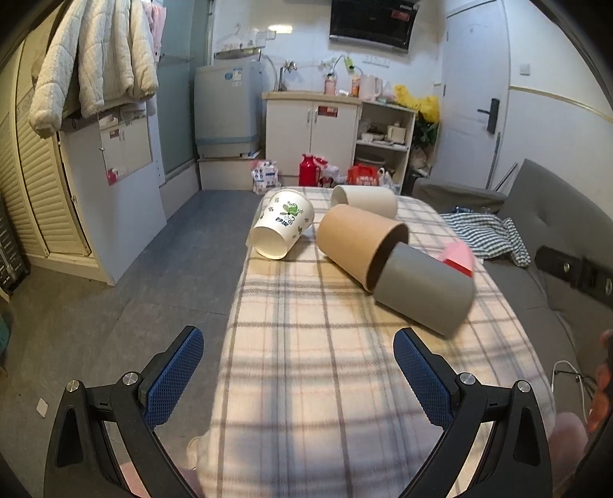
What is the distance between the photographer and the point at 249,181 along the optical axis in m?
1.797

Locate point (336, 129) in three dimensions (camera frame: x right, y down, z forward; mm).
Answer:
(294, -1017, 1581)

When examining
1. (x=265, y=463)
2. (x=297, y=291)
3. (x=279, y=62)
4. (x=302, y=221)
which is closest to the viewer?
(x=265, y=463)

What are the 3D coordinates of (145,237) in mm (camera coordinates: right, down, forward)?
(-888, -145, 1167)

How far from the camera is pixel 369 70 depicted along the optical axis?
1518 millimetres

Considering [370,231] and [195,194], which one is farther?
[195,194]

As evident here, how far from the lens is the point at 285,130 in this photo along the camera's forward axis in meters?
1.614

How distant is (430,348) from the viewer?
20.8 centimetres

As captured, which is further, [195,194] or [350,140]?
[195,194]

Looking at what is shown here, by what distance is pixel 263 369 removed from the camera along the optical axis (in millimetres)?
190

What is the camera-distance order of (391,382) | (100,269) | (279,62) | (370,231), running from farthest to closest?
(279,62) → (100,269) → (370,231) → (391,382)

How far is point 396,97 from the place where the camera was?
5.013 ft

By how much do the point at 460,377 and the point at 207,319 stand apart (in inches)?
34.95

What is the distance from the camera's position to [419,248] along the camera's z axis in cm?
35.5

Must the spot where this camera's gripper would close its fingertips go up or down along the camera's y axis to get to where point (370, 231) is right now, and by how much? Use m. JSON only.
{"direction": "up", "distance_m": 0.067}

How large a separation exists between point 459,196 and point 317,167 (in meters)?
0.931

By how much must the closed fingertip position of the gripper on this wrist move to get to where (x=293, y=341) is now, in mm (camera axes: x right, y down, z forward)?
(-4, 40, 85)

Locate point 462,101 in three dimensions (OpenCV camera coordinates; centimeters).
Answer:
(127.8, -125.0, 116.1)

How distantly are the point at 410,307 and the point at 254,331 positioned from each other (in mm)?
155

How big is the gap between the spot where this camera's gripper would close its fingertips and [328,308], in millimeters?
125

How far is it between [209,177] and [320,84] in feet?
4.243

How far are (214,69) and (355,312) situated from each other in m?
1.888

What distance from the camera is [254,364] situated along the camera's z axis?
193 mm

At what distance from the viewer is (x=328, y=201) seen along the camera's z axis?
18.39 inches

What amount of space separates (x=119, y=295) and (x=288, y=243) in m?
1.032

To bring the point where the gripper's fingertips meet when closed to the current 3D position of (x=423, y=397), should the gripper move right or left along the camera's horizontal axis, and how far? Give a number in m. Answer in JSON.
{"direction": "right", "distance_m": 0.049}
